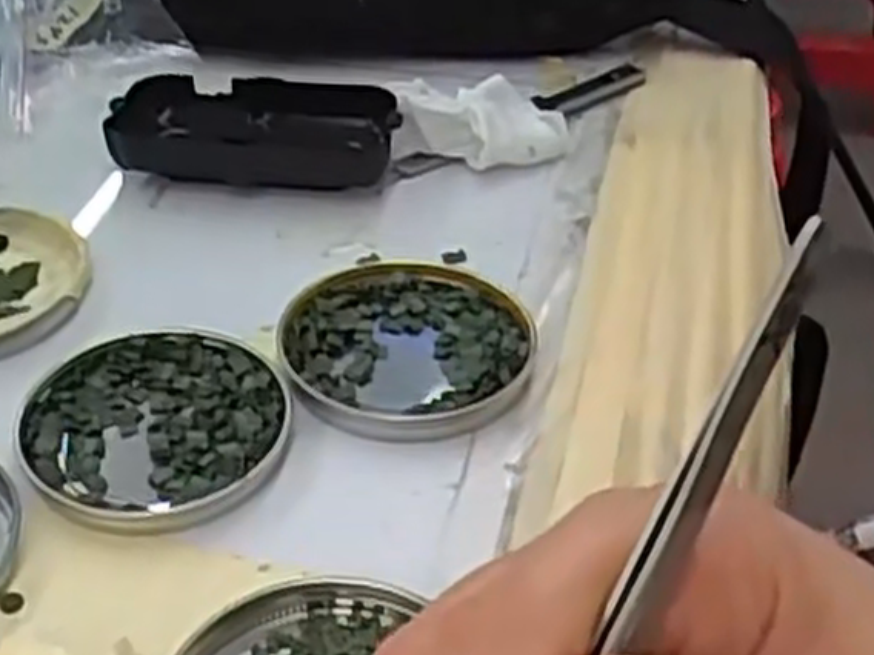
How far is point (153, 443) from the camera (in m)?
0.355
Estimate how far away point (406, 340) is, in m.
0.382
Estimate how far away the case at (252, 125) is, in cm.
47.9
